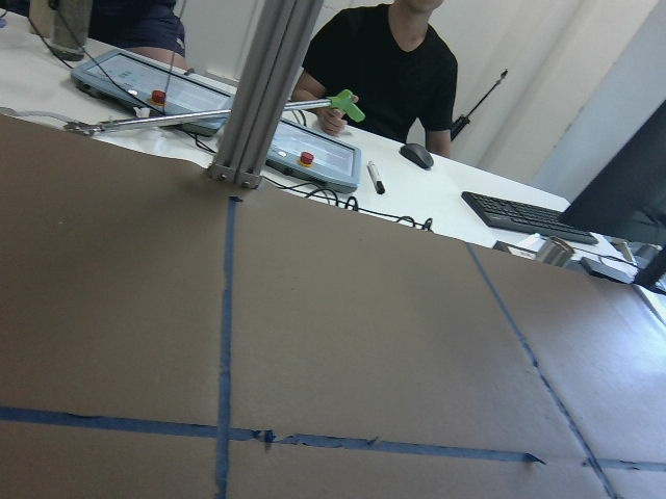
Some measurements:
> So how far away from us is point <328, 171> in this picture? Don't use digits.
One hundred two centimetres.
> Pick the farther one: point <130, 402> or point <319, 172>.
Point <319, 172>.
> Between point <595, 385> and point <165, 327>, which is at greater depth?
Point <595, 385>.
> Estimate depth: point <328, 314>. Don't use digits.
Fifty-three centimetres.
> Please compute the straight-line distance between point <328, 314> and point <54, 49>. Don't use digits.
Eighty-nine centimetres.
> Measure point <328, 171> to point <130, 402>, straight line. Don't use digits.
Seventy-three centimetres.
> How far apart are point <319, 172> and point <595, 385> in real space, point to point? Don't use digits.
Sixty-three centimetres.
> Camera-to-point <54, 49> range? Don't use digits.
One hundred centimetres.
